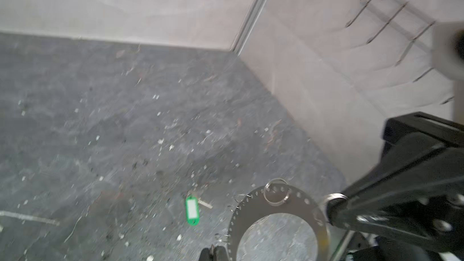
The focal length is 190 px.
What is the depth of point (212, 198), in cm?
37.1
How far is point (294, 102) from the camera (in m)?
0.748
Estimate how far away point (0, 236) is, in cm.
22.4
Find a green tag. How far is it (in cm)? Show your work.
Location: (192, 210)
Opposite edges: (191, 195), (193, 225)
Apparent size = √((193 − 191)² + (225 − 195)²) = 30 px
True size ≈ 5.0 cm
Distance = focal length × true size ÷ apparent size = 190 × 5.0 ÷ 30 = 31.7 cm
